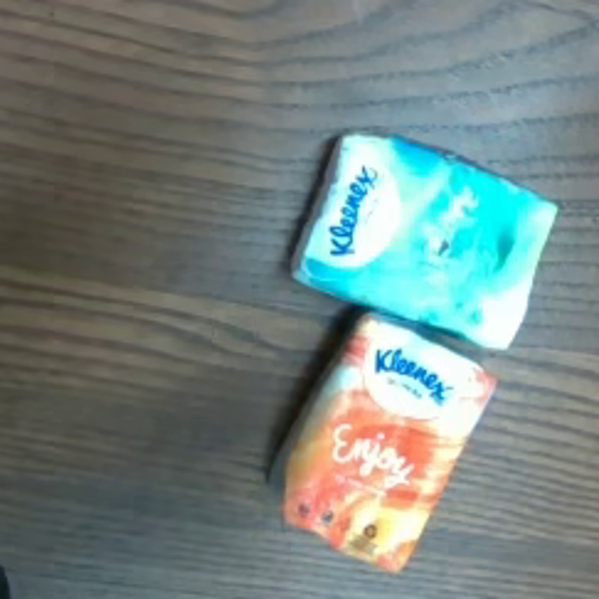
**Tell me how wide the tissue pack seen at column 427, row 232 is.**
Roughly 0.075 m

